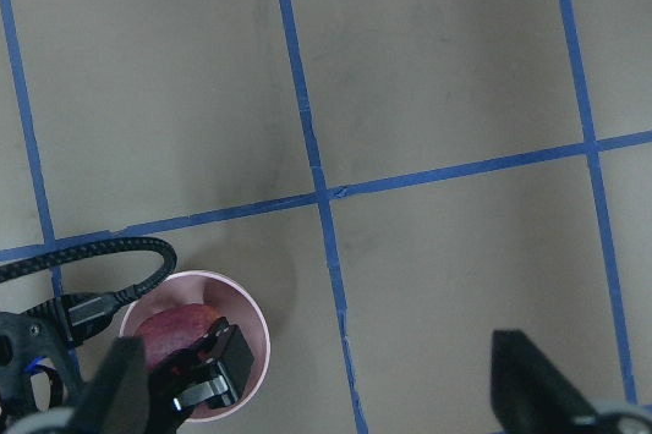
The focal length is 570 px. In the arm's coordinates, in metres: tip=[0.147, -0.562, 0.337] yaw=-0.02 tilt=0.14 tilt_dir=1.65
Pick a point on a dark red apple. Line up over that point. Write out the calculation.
Dark red apple: at (170, 330)
Where the gripper would land: (296, 222)
Error right in the picture ≈ -0.099 m
Error up in the picture ≈ -0.073 m
Picture right, in the arm's axes = (cos(yaw), sin(yaw)) = (cos(-0.02), sin(-0.02)) = (1.000, -0.020)
Picture up, in the arm's axes = (-sin(yaw), cos(yaw)) = (0.020, 1.000)
Move = error right · picture right + error up · picture up = -0.099 · (1.000, -0.020) + (-0.073) · (0.020, 1.000) = (-0.100, -0.071) m
New position = tip + move = (0.147, -0.562) + (-0.100, -0.071) = (0.047, -0.633) m
Distance to move = √((-0.100)² + (-0.071)²) = 0.123 m
Lined up to begin with (within 0.02 m)? 0.123 ≥ 0.02, so no
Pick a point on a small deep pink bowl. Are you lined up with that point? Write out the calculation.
Small deep pink bowl: at (185, 287)
Where the gripper would land: (296, 222)
Error right in the picture ≈ -0.095 m
Error up in the picture ≈ -0.051 m
Picture right, in the arm's axes = (cos(yaw), sin(yaw)) = (cos(-0.02), sin(-0.02)) = (1.000, -0.020)
Picture up, in the arm's axes = (-sin(yaw), cos(yaw)) = (0.020, 1.000)
Move = error right · picture right + error up · picture up = -0.095 · (1.000, -0.020) + (-0.051) · (0.020, 1.000) = (-0.096, -0.049) m
New position = tip + move = (0.147, -0.562) + (-0.096, -0.049) = (0.051, -0.611) m
Distance to move = √((-0.096)² + (-0.049)²) = 0.108 m
Lined up (within 0.02 m)? 0.108 ≥ 0.02, so no
